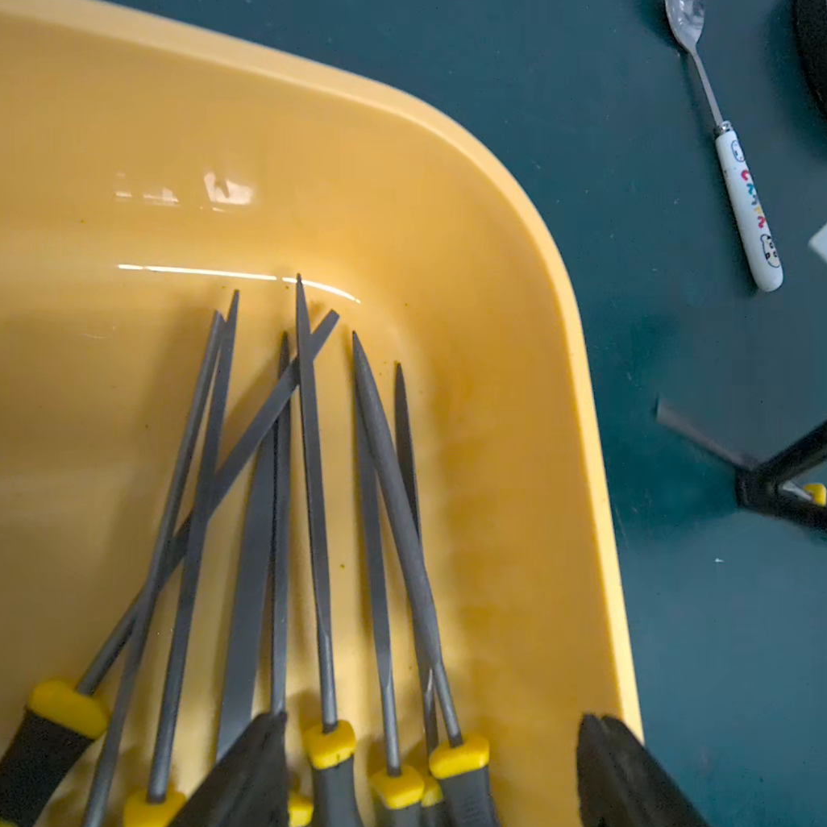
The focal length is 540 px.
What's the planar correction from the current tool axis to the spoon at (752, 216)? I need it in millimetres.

Aligning the claw with the spoon at (752, 216) in the tool frame takes 163 mm to the right and 60 mm up.

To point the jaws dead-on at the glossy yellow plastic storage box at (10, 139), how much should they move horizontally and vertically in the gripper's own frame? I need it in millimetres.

It's 83 mm to the left and 90 mm up.

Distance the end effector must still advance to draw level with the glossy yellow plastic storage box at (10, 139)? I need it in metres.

0.055 m ahead.

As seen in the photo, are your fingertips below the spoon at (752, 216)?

Yes.

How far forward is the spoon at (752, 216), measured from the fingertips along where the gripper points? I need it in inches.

The spoon at (752, 216): 9.6 in.

